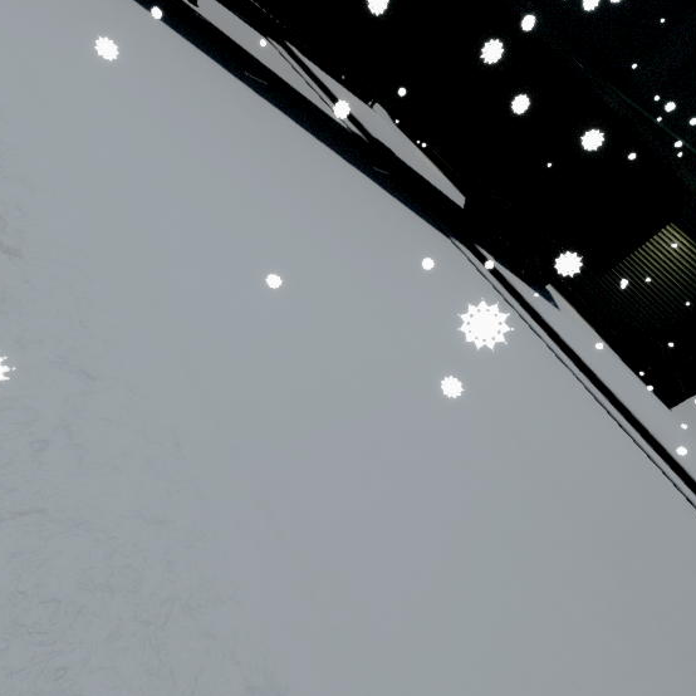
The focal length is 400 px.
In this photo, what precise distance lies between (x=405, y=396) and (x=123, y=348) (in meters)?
2.84

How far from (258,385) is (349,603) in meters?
1.72

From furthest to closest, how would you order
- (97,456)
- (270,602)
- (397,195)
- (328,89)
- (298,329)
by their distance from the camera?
(328,89) > (397,195) > (298,329) > (270,602) > (97,456)

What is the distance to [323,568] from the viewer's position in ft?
8.94

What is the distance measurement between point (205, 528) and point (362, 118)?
41.3 feet

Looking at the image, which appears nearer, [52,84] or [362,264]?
[52,84]

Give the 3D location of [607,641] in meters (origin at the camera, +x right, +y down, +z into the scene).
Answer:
(2.49, 2.81, 3.91)

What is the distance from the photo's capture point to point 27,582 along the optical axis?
1.79 m

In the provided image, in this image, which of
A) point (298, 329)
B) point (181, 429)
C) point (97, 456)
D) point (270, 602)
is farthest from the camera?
point (298, 329)

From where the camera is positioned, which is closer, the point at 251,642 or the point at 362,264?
the point at 251,642

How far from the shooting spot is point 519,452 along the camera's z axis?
5.22m

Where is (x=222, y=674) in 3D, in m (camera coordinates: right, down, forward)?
(-0.61, 1.59, 2.01)

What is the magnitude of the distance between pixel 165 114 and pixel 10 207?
3318 mm

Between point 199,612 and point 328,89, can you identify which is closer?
point 199,612

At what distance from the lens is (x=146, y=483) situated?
7.68 feet

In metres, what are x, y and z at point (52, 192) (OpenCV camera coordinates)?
(-2.50, -1.32, 3.39)

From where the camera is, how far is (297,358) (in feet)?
12.7

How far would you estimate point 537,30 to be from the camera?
736cm

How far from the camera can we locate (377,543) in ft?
10.1

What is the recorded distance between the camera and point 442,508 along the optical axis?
3745 millimetres

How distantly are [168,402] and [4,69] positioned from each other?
4174mm

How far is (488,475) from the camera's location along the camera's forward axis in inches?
176

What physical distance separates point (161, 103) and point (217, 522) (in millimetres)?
5797
